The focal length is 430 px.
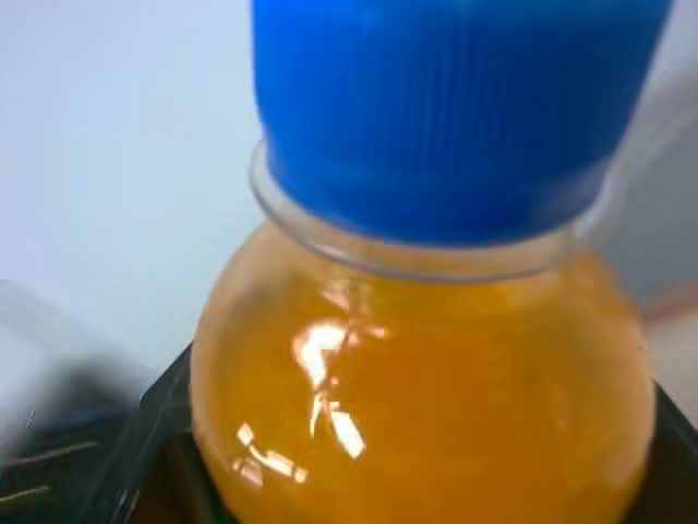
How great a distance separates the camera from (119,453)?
6.5cm

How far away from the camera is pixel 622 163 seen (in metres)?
0.418

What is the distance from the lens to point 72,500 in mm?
63

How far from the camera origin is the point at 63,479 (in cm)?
12.5

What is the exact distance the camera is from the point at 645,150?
412 millimetres

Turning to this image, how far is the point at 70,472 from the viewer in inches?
5.07

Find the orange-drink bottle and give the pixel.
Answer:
(425, 370)
